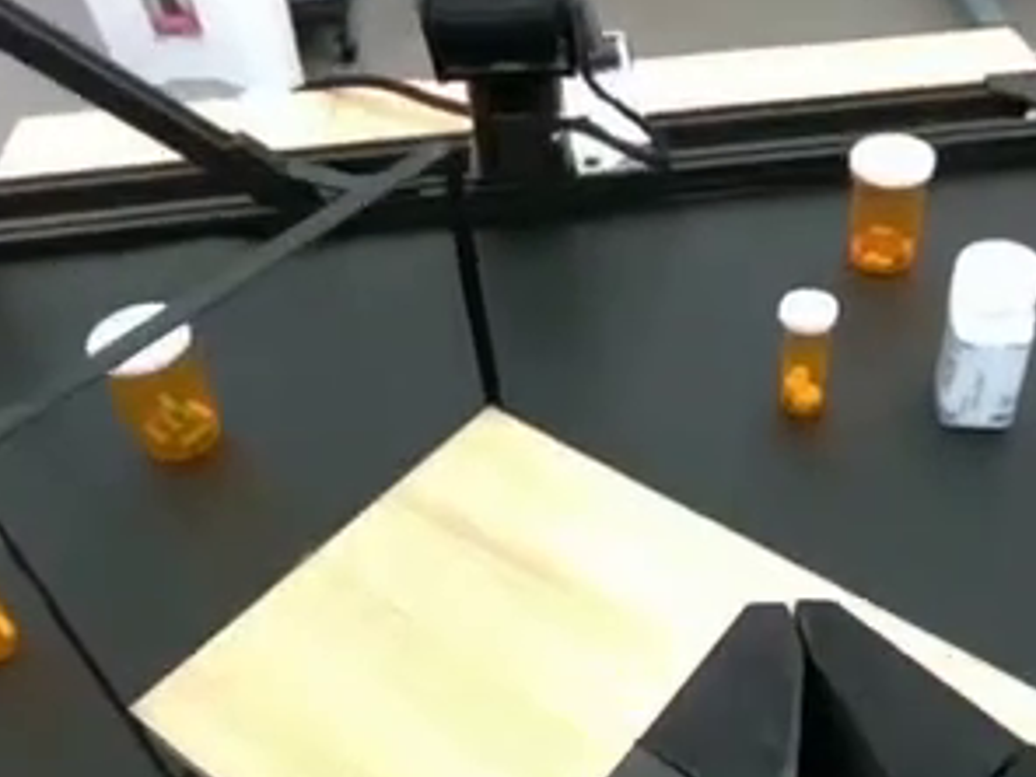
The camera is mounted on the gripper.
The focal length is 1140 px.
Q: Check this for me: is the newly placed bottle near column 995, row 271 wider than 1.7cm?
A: Yes.
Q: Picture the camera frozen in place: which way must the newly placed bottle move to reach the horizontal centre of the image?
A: left
